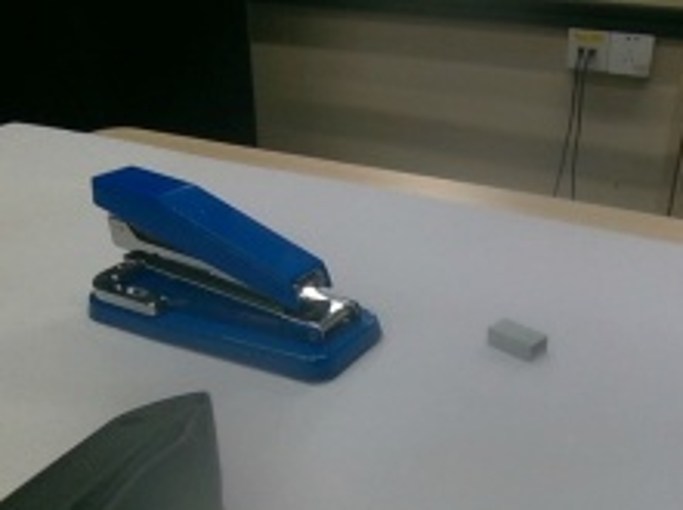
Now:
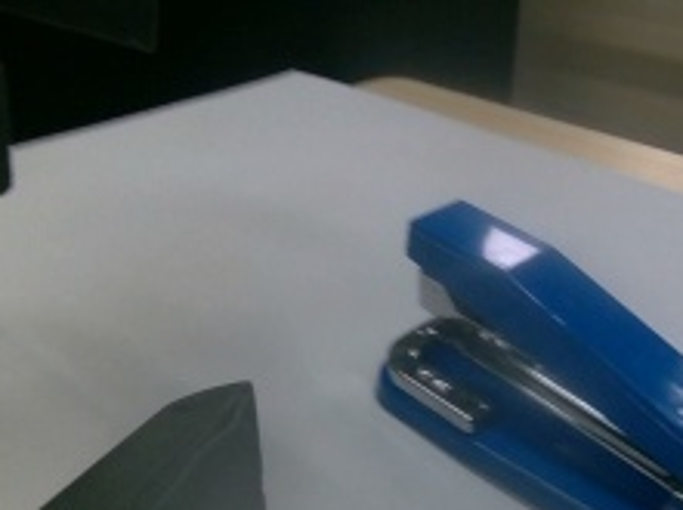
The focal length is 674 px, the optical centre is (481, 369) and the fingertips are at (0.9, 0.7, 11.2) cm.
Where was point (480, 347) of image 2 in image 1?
[158, 261]
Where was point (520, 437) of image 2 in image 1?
[192, 312]
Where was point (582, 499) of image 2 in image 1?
[232, 336]
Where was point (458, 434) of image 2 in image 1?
[147, 319]
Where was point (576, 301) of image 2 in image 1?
[209, 212]
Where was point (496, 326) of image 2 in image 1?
[159, 239]
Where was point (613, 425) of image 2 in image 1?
[243, 284]
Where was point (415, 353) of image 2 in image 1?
[116, 277]
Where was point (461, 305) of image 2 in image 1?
[137, 232]
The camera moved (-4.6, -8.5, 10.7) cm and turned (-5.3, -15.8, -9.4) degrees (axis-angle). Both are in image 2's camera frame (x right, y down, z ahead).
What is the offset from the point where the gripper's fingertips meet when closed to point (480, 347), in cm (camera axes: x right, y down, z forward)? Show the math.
In image 1: (158, 261)
Lens distortion: small
Without the rotation = (158, 261) rotated by (5.3, 15.8, 9.4) degrees = (384, 174)
Disparity in y = 174 − 347 = -173 px
Pixels from centre = 174 − 369 = -195 px
Depth = (focal length × move down − pixels from centre × move ahead) / disparity = (674 × (-8.5) − (-195) × 10.7) / (-173) = (-5729 − (-2086.5)) / (-173) = -3642.5 / (-173) = 21.1 cm
Right of the camera = (x − centre x) × depth / focal length = (480 − 481) × 21.1 / 674 = 0.0 cm
Down from the camera = (y − centre y) × depth / focal length = (347 − 369) × 21.1 / 674 = -0.7 cm
Offset = (right, down, depth) − fingertips = (0.0, -0.7, 21.1) − (0.9, 0.7, 11.2) = (-0.9, -1.4, 9.9) cm
Is that point where the fingertips would close? no
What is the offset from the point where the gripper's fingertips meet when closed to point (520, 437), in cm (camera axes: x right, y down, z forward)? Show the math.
In image 1: (192, 312)
Lens distortion: small
Without the rotation = (192, 312) rotated by (5.3, 15.8, 9.4) degrees = (407, 226)
Disparity in y = 226 − 437 = -211 px
Pixels from centre = 226 − 369 = -143 px
Depth = (focal length × move down − pixels from centre × move ahead) / disparity = (674 × (-8.5) − (-143) × 10.7) / (-211) = (-5729 − (-1530.1)) / (-211) = -4198.9 / (-211) = 19.9 cm
Right of the camera = (x − centre x) × depth / focal length = (520 − 481) × 19.9 / 674 = 1.2 cm
Down from the camera = (y − centre y) × depth / focal length = (437 − 369) × 19.9 / 674 = 2.0 cm
Offset = (right, down, depth) − fingertips = (1.2, 2.0, 19.9) − (0.9, 0.7, 11.2) = (0.3, 1.3, 8.7) cm
Is that point where the fingertips would close? no
